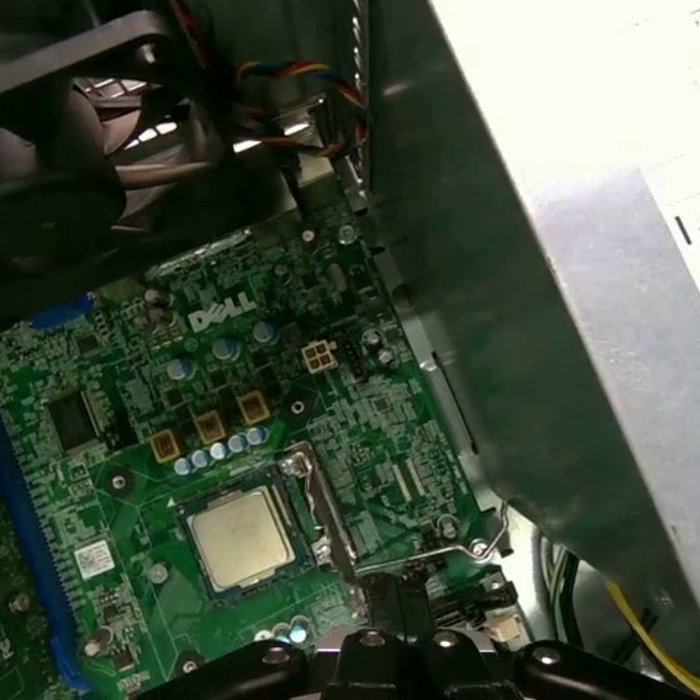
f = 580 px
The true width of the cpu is 3.2 centimetres.
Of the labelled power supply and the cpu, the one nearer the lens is the labelled power supply.
